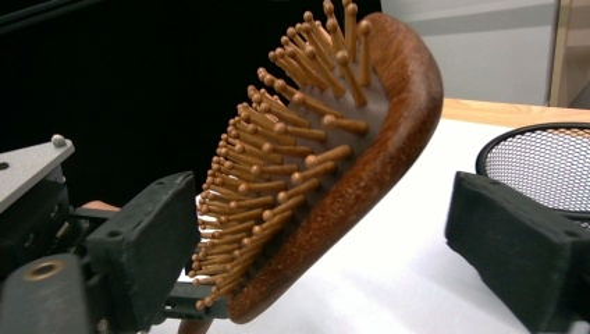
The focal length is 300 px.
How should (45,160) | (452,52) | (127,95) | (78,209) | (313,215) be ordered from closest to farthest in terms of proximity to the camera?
(313,215) → (45,160) → (78,209) → (127,95) → (452,52)

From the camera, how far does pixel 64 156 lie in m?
0.152

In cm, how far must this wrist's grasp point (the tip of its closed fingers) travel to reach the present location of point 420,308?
17.8

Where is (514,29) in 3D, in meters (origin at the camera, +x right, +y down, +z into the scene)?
(0.846, -0.526, 1.154)

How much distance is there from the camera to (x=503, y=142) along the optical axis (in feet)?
0.679

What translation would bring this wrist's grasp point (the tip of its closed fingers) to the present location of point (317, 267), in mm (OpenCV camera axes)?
(14, 91, 180)

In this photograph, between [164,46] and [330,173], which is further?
[164,46]

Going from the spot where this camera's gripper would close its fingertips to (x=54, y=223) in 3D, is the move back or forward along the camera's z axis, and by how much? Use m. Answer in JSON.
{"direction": "forward", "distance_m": 0.056}

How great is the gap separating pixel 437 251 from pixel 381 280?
5.6 centimetres

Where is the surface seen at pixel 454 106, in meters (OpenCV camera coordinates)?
(0.256, -0.096, 0.481)

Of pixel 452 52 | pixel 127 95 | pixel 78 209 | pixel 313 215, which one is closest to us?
pixel 313 215

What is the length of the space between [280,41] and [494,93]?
0.996m

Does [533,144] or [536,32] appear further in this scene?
[536,32]

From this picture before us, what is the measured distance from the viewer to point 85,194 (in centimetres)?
111.7

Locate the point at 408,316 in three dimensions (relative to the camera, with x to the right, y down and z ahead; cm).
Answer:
(8.6, 11.3, 22.7)

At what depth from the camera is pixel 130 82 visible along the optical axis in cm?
108.9

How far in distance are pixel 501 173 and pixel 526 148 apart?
2.5 cm

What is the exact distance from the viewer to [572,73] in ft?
3.967

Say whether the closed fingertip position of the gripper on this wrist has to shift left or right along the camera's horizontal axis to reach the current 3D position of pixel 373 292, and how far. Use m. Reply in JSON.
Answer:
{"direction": "right", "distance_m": 0.058}

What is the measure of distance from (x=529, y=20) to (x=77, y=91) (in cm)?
162.5

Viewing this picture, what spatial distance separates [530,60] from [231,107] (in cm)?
122.9

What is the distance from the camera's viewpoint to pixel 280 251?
94 millimetres

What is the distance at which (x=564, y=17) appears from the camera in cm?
104.6

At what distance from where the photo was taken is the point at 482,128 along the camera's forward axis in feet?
1.258

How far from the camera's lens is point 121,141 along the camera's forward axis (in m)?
1.130

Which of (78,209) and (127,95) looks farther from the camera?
(127,95)

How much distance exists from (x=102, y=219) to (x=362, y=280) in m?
0.207
